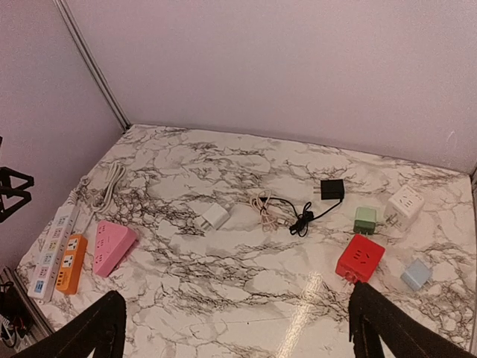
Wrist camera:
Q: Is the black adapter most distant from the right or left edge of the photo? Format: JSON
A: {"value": "left"}
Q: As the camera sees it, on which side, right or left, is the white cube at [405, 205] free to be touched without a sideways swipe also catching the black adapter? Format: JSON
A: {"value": "right"}
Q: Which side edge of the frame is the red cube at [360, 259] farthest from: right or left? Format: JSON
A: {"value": "left"}
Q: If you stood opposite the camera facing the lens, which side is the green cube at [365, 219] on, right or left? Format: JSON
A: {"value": "left"}
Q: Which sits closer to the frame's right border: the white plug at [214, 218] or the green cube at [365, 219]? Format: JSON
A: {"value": "the green cube"}
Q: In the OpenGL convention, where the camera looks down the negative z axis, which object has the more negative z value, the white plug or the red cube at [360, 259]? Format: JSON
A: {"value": "the white plug"}
